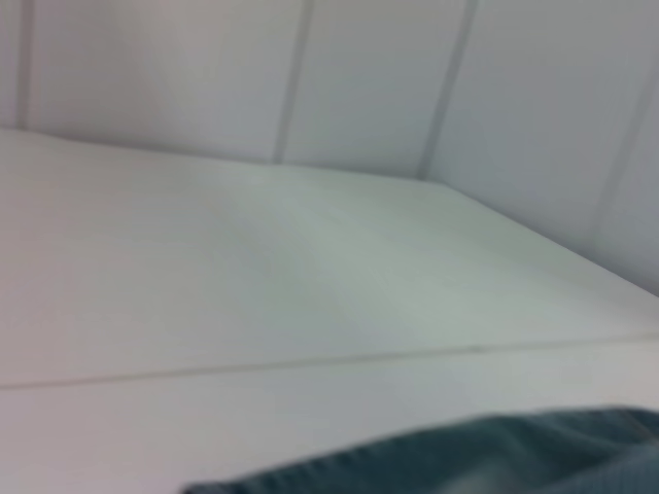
distance camera the pale panelled wall at column 412, row 83
In inches, please. roughly 48 inches
distance camera the spot at column 646, row 159
In inches, please. roughly 39 inches
distance camera the spot at column 361, row 398
In inches, please. roughly 18 inches
distance camera the spot at column 543, row 340
In inches, please. roughly 26 inches
